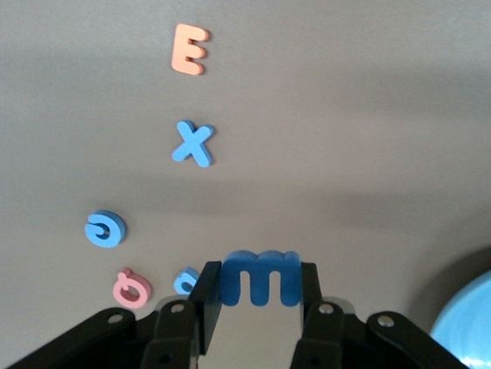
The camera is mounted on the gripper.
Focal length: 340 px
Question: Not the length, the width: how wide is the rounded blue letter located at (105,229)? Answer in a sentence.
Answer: A grasp on the rounded blue letter located at (105,229) requires a jaw opening of about 0.034 metres.

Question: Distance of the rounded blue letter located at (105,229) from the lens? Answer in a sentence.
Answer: The depth of the rounded blue letter located at (105,229) is 0.287 metres.

